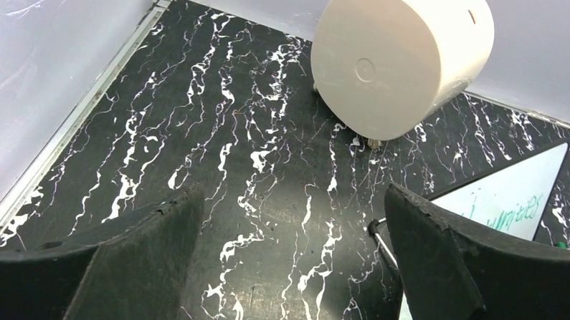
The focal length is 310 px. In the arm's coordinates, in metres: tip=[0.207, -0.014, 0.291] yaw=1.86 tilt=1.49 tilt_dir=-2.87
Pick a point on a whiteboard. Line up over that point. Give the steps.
Whiteboard: at (501, 200)
Going straight down, the gripper lands at: (231, 295)
Gap right in the image ≈ 0.292 m
Gap up in the image ≈ 0.094 m
Image right, in the arm's axes = (cos(yaw), sin(yaw)) = (cos(1.86), sin(1.86)) = (-0.285, 0.958)
Image up, in the arm's axes = (-sin(yaw), cos(yaw)) = (-0.958, -0.285)
Move = gap right · image right + gap up · image up = 0.292 · (-0.285, 0.958) + 0.094 · (-0.958, -0.285) = (-0.173, 0.253) m
Goal = tip + move = (0.207, -0.014) + (-0.173, 0.253) = (0.034, 0.239) m
Distance to move = √((-0.173)² + 0.253²) = 0.306 m
Lined up to begin with (within 0.02 m)? 0.306 ≥ 0.02, so no
